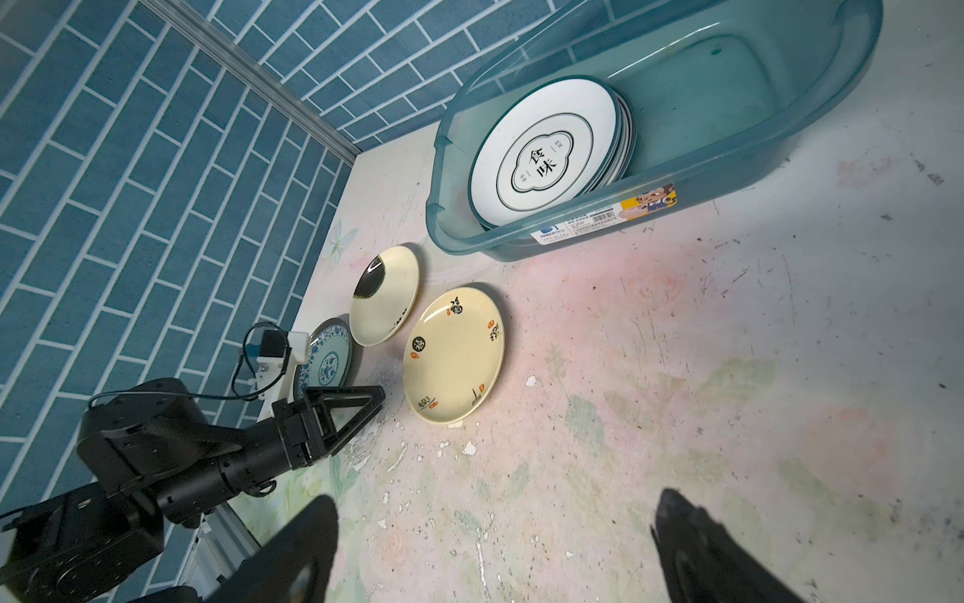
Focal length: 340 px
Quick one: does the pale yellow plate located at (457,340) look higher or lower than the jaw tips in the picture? higher
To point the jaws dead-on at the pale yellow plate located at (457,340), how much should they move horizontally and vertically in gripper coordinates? left 0.04 m, down 0.13 m
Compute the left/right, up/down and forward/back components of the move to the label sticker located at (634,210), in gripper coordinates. right 0.13 m, up 0.03 m, forward 0.24 m
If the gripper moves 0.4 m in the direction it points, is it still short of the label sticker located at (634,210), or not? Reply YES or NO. NO
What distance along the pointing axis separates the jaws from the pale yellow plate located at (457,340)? approximately 0.30 m
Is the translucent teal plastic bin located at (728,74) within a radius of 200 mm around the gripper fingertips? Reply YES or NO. NO
